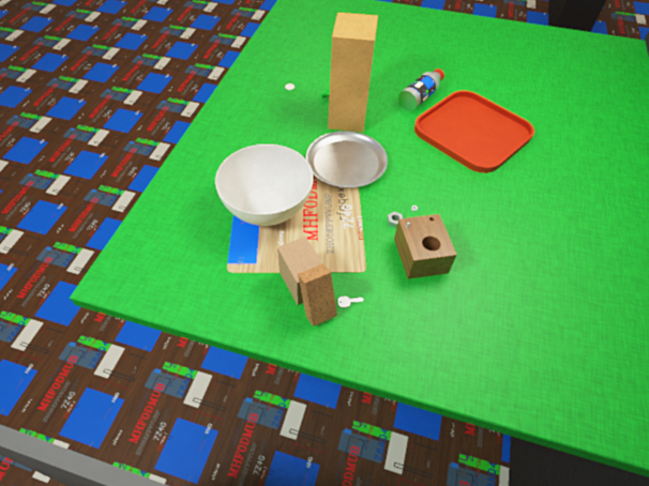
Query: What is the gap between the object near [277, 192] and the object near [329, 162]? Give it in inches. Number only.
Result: 2.0
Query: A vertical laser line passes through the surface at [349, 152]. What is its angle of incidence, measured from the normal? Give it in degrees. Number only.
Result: 0
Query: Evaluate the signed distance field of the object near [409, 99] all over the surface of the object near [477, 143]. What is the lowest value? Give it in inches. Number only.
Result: 0.9
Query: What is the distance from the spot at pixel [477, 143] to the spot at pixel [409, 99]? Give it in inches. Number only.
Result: 7.2
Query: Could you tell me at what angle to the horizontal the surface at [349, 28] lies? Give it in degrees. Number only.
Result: 0
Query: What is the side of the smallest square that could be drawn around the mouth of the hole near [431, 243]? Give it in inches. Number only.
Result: 1.3
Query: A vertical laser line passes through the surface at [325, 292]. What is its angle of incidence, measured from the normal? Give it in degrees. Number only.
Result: 71
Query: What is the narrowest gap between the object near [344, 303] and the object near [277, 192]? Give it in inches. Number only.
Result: 6.6
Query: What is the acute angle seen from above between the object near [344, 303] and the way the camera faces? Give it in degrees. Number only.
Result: 78
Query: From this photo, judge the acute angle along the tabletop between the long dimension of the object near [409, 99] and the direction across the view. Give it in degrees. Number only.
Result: 50
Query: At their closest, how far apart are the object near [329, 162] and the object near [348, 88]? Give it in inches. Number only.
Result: 0.7
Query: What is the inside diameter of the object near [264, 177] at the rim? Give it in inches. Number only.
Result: 6.8
